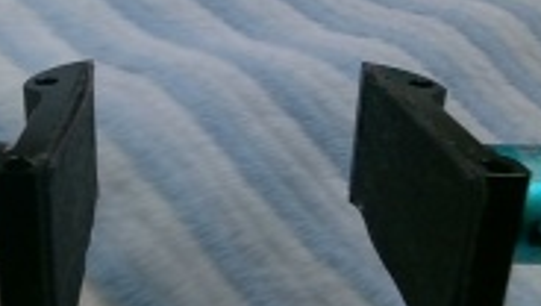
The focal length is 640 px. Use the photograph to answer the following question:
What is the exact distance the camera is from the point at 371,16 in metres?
0.18

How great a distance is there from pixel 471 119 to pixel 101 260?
0.10 meters

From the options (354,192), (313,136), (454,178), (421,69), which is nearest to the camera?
(454,178)

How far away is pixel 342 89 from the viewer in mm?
156

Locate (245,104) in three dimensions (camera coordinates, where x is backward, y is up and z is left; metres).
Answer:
(-0.150, 0.011, 0.006)

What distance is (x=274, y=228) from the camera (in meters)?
0.14

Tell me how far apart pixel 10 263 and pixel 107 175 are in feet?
0.19

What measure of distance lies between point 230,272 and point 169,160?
0.03 m

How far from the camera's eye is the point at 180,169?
137 mm

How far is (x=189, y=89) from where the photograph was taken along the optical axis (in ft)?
0.49

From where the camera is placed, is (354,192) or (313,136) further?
(313,136)

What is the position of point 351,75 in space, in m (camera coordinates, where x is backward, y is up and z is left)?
(-0.163, 0.020, -0.019)

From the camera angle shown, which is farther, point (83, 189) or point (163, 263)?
point (163, 263)

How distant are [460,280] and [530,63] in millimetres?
120

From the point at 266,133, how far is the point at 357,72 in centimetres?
3.5

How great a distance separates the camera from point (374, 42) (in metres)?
0.17

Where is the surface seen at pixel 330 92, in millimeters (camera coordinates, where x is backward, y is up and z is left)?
(-154, 14, -14)

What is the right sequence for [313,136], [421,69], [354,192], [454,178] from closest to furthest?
[454,178] → [354,192] → [313,136] → [421,69]

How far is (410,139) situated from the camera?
0.09m

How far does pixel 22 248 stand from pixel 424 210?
0.05 m

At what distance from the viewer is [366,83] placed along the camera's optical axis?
0.345ft

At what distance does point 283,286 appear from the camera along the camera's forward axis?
13.0 centimetres

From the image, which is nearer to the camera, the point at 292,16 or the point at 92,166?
the point at 92,166
